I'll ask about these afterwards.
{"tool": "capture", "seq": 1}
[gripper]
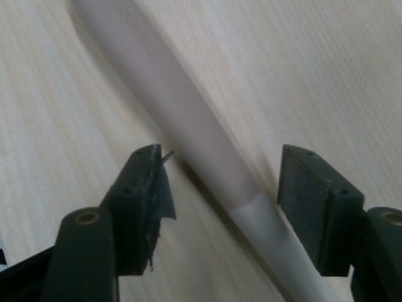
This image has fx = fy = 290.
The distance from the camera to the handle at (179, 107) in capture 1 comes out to 110 millimeters.
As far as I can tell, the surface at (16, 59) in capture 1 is 120 millimeters from the camera.
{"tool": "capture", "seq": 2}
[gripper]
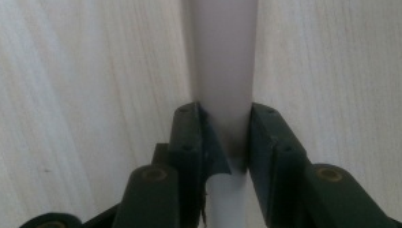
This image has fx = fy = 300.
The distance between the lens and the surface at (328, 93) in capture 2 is 118 millimeters.
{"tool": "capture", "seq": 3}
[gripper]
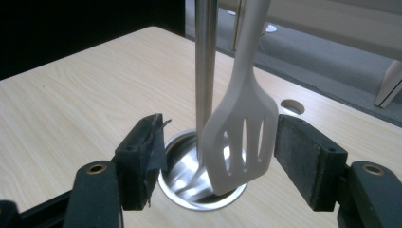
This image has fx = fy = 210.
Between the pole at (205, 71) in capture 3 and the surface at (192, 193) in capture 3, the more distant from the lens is the surface at (192, 193) in capture 3.
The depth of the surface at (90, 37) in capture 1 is 123 millimeters.
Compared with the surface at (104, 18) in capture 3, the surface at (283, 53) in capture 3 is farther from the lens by 1537 millimeters.
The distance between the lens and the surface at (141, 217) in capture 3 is 268 millimeters.
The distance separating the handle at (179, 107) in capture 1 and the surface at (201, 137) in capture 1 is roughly 14 millimeters.
